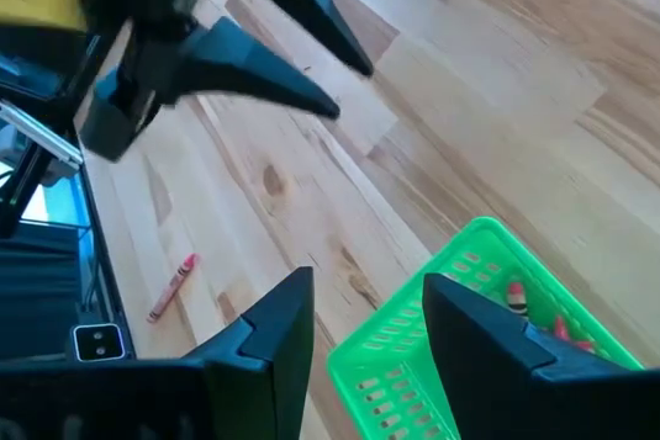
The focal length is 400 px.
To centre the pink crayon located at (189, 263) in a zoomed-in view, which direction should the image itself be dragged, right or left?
Right.

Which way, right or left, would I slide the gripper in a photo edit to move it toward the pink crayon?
Left.

